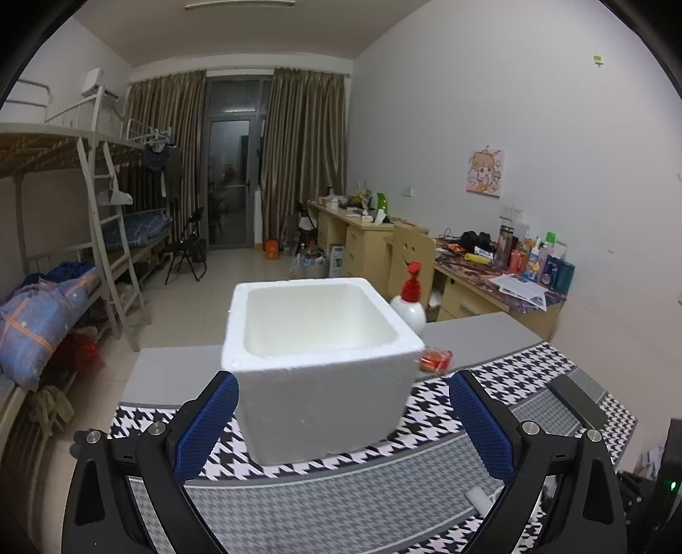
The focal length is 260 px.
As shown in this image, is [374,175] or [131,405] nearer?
[131,405]

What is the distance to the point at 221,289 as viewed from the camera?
2.415m

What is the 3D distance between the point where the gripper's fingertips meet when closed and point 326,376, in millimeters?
85

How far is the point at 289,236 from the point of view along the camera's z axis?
339.6 centimetres

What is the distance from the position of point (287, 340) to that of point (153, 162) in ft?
9.174

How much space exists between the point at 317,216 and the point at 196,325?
202.4 centimetres

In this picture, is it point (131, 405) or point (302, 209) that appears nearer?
point (131, 405)

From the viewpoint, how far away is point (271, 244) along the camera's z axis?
3274mm

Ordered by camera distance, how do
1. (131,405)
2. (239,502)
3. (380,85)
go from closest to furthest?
(239,502) → (131,405) → (380,85)

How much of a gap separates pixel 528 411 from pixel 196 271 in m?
3.216

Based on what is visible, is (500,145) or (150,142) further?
(150,142)

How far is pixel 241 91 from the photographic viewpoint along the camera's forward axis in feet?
8.873

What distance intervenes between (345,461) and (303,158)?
376.0 cm

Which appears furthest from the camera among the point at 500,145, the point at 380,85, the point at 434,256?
the point at 380,85

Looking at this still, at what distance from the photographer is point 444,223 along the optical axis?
181.3 centimetres

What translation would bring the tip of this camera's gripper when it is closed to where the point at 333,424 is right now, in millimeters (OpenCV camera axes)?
(-9, 95, 114)

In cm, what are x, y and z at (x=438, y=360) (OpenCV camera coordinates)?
(16.9, 11.3, 43.6)

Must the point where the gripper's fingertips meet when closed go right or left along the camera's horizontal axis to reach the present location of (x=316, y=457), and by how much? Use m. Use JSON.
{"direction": "left", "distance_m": 0.032}

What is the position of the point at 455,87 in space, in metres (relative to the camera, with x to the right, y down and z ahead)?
(0.846, -1.572, 1.362)

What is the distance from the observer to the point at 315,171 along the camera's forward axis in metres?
3.454

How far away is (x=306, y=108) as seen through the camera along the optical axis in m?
2.990

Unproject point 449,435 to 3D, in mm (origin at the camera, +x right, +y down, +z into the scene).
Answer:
(150, 196, 311)

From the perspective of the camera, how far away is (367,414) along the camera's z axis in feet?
0.827

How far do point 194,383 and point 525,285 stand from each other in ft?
3.938

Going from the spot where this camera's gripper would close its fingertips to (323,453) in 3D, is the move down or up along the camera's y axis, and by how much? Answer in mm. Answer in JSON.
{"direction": "down", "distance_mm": 150}

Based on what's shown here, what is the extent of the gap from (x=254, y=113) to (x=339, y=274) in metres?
2.690

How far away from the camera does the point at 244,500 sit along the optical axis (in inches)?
8.14
